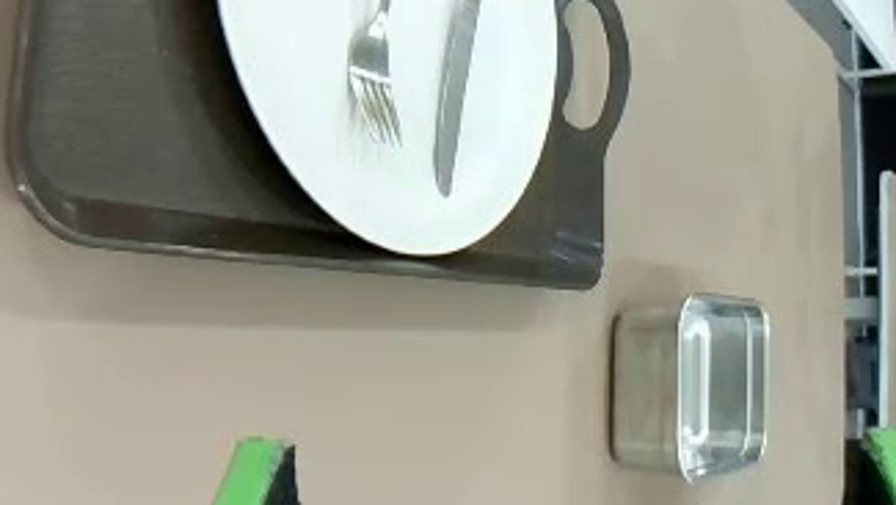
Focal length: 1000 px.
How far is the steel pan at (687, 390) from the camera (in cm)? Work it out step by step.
Real size ≈ 12.1 cm
Edge pixels: (690, 296), (690, 481)
Size in the image = 481 − 296 = 185 px
Depth = focal length × real size ÷ size in the image = 1000 × 12.1 ÷ 185 = 65.4 cm
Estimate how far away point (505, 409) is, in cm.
55.1
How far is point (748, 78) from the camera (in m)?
0.951
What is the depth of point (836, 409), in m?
1.179
